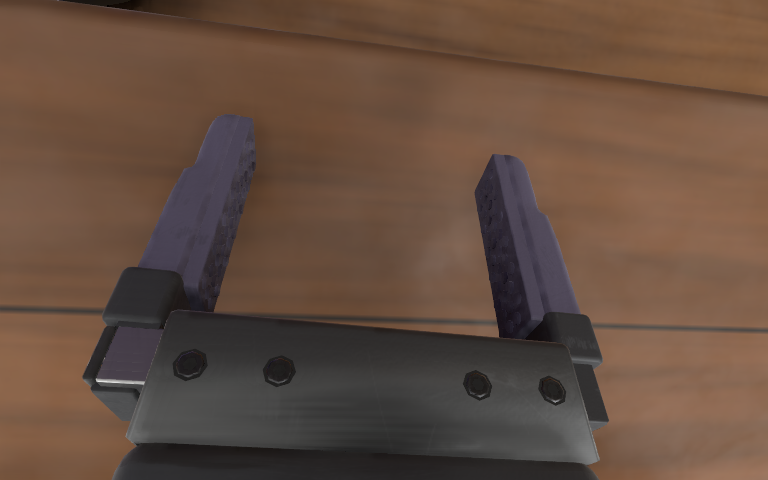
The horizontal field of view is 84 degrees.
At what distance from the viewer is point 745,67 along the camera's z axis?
49.1 cm

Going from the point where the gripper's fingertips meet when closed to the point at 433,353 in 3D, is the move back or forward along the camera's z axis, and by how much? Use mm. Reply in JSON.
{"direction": "back", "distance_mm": 57}

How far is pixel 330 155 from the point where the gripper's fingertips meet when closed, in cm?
3.8

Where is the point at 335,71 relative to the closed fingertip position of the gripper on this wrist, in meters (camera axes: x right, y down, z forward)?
(-0.014, -0.036, 0.025)

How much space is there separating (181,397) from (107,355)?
0.064ft

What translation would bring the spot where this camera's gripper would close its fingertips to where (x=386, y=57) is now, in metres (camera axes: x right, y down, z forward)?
(0.004, -0.041, 0.026)

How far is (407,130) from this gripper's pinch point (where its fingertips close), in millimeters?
40

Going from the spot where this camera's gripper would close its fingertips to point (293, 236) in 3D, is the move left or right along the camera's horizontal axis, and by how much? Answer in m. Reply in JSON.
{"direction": "left", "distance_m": 0.032}

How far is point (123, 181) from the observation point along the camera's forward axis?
0.154m

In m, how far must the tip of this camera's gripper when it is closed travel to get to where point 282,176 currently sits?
0.048

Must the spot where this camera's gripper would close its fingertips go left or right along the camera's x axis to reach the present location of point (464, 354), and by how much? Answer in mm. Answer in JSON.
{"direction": "right", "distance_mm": 17}

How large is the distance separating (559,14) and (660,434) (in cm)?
40.6

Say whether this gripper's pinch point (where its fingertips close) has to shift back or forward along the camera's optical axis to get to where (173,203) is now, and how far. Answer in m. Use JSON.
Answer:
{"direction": "back", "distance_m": 0.035}

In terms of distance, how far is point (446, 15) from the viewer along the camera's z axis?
0.431 meters

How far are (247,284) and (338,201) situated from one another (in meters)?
0.050

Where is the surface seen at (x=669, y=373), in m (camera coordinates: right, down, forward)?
(0.145, 0.068, 0.216)

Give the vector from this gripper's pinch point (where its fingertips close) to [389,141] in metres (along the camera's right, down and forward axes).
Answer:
(0.005, -0.013, 0.035)

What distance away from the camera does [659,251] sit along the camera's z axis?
0.636 ft

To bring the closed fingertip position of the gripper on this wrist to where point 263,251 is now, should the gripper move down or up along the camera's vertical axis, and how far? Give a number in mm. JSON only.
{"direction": "down", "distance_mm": 29}

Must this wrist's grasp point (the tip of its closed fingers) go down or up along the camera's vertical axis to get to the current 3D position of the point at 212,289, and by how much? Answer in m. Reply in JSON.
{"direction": "down", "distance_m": 0.036}
